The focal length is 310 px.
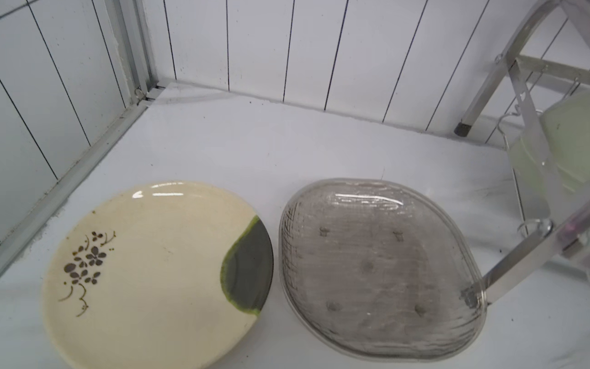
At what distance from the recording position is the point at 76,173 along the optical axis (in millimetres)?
301

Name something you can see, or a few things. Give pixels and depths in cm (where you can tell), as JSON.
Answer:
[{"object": "grey glass dish", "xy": [380, 269]}, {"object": "cream plate", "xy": [147, 289], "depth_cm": 19.5}]

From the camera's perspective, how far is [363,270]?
0.774 feet

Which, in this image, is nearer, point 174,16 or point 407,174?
point 407,174

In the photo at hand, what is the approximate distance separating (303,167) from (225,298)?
0.159 metres

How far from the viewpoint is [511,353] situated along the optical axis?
0.703ft

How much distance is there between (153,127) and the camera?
1.105 feet

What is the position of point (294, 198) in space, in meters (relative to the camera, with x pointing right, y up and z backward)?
(-0.002, -0.012, -0.265)

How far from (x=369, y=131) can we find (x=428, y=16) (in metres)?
0.116

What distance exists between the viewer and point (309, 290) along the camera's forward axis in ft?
0.710

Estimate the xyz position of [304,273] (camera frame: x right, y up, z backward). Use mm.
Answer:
(6, -62, -225)

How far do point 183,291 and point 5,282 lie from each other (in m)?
0.131

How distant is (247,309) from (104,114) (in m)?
0.306

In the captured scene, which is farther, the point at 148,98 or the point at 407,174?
the point at 148,98

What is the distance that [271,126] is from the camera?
1.201 ft

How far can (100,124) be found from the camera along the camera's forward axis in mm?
355

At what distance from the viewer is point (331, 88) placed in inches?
15.69

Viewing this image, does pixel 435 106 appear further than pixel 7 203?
Yes
